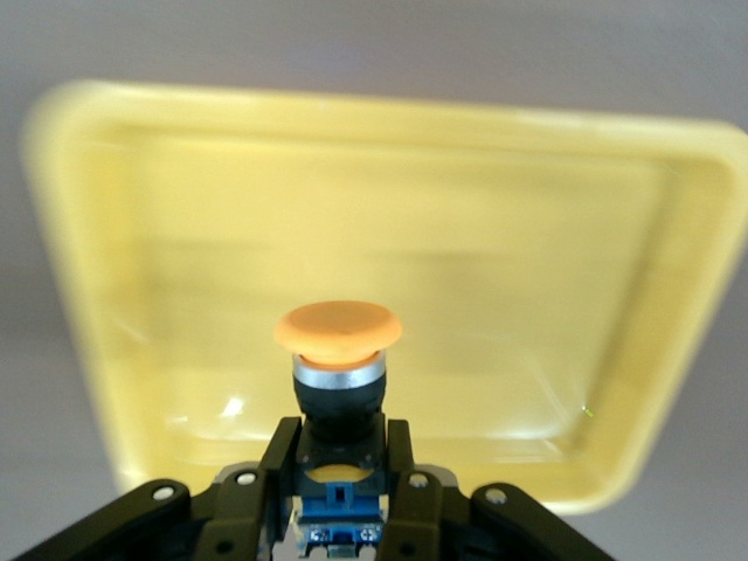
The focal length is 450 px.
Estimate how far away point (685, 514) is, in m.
0.373
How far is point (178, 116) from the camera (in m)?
0.184
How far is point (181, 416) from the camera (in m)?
0.284
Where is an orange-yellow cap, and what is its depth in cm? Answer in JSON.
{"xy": [341, 332], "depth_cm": 13.6}
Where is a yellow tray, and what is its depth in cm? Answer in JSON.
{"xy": [549, 251], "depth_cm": 25.3}
